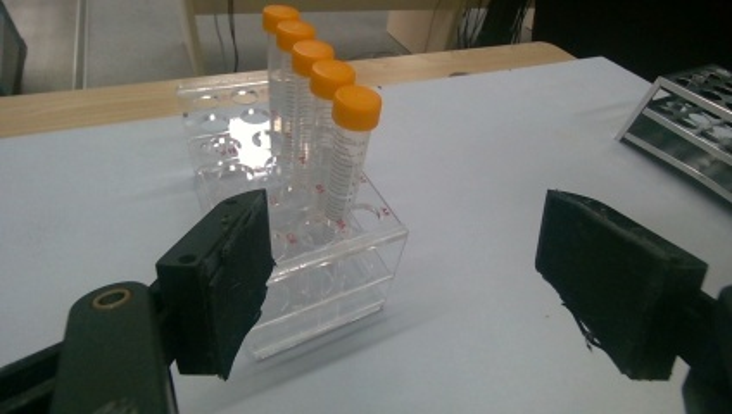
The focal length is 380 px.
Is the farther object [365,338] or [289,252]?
[365,338]

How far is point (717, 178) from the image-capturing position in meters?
0.338

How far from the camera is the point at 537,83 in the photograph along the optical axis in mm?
477

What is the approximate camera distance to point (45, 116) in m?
0.336

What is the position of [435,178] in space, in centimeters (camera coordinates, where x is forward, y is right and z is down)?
(31.7, 6.1, -2.3)

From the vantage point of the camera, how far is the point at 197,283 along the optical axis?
65mm

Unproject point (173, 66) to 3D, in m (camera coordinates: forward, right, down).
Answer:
(1.702, -0.871, -0.639)

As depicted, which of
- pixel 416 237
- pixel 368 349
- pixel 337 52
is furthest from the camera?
pixel 337 52

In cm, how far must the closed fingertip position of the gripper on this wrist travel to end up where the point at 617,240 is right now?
5.5

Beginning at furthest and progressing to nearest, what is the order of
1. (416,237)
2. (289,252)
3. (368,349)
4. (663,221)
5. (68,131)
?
1. (663,221)
2. (68,131)
3. (416,237)
4. (368,349)
5. (289,252)

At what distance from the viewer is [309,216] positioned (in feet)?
0.581

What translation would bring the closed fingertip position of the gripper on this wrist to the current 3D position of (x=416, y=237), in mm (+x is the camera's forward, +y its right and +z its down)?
(156, 27, 16)

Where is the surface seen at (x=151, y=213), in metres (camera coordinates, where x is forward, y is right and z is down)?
(0.251, -0.144, 0.005)

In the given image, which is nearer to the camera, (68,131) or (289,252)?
(289,252)

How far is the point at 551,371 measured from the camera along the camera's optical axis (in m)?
0.212

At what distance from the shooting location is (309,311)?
0.197 metres

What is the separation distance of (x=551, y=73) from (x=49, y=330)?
57.7 centimetres

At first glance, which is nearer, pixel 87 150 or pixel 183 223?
pixel 183 223

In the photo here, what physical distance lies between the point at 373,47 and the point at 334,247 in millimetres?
2173

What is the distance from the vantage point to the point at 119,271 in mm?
218

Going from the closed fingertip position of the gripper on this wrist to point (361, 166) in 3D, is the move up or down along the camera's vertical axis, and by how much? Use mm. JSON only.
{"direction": "up", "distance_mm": 26}

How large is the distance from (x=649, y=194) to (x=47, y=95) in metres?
0.578

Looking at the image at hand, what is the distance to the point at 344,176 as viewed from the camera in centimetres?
18.1

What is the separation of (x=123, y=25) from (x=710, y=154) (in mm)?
2406

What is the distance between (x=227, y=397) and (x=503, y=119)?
1.181 feet

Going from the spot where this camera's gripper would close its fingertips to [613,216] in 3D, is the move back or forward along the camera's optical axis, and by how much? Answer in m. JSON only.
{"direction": "back", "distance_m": 0.033}

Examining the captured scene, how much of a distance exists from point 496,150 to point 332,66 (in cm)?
23.3
